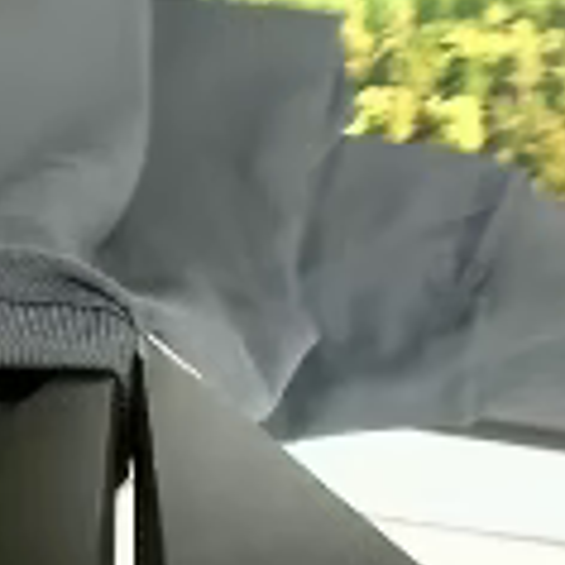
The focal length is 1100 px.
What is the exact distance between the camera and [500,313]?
0.492 metres

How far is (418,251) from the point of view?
18.95 inches

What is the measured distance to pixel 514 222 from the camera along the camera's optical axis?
49.0 centimetres

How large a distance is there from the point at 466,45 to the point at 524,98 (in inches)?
1.32

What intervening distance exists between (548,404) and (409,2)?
18.8cm

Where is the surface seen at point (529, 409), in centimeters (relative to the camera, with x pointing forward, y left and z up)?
(51.5, -10.9, -5.6)

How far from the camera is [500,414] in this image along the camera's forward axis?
1.675 ft

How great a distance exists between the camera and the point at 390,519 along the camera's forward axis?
1.683 ft

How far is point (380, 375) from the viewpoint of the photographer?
18.87 inches

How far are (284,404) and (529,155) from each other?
0.491 feet

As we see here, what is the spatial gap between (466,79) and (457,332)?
109 millimetres

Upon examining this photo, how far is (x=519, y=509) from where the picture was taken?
522 mm

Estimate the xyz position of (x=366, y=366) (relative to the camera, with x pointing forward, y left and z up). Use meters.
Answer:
(0.479, -0.035, -0.035)

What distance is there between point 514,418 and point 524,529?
0.052m

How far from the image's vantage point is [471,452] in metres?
0.513

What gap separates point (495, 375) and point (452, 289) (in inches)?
1.70

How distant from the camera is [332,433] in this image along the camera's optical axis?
0.482m

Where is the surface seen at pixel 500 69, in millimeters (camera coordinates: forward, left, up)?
(484, -92, 91)
